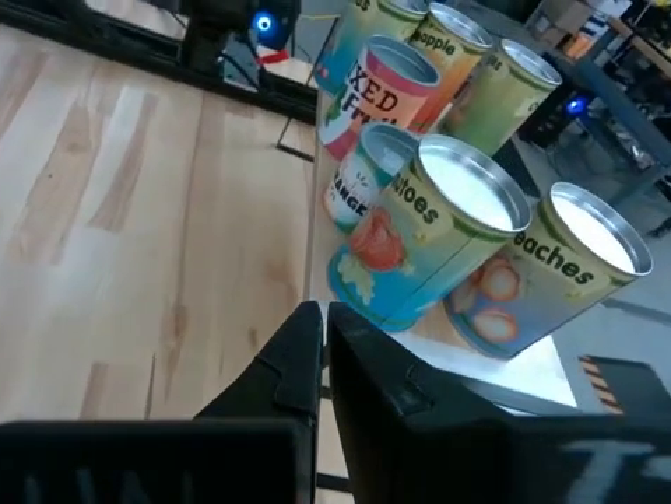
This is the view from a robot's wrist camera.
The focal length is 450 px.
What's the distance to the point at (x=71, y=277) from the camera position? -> Close to 35.6cm.
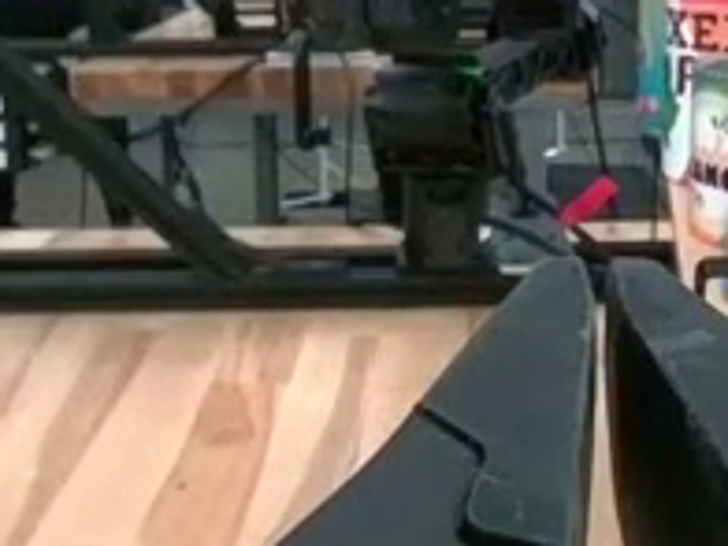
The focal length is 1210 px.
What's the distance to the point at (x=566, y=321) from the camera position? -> Close to 9.1cm.
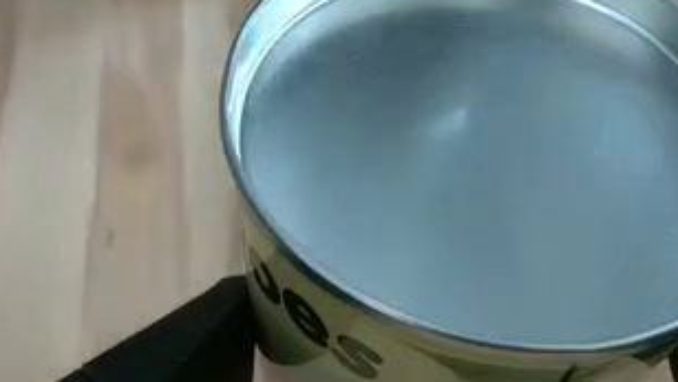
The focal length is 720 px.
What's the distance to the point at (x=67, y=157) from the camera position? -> Close to 36.2cm.
